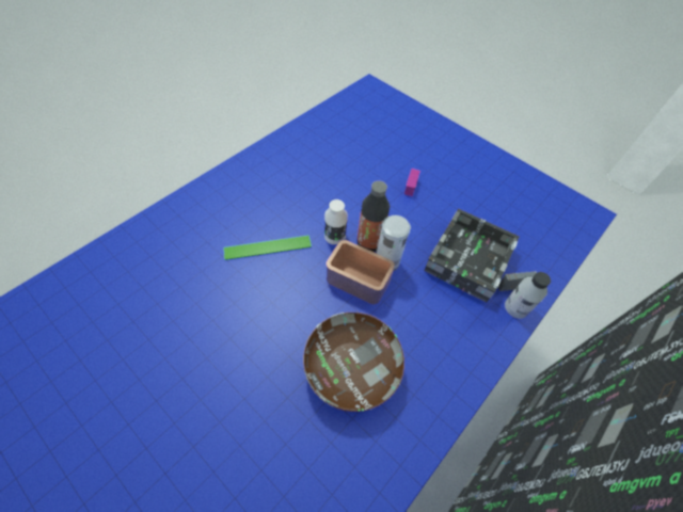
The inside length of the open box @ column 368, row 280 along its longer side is 110 mm.
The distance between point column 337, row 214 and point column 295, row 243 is 127 mm.
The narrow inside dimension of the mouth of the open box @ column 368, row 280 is 64 mm.
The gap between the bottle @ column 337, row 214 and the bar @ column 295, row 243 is 34 mm.
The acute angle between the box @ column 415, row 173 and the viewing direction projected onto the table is 14 degrees.
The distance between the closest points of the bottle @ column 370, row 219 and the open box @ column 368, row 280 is 34 mm.
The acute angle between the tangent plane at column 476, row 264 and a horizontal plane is 0 degrees.
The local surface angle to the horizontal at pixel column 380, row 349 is 29 degrees.
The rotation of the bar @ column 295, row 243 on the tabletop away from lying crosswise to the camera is 12 degrees.
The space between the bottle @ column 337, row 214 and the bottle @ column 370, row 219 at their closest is 26 mm.
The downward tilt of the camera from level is 56 degrees.
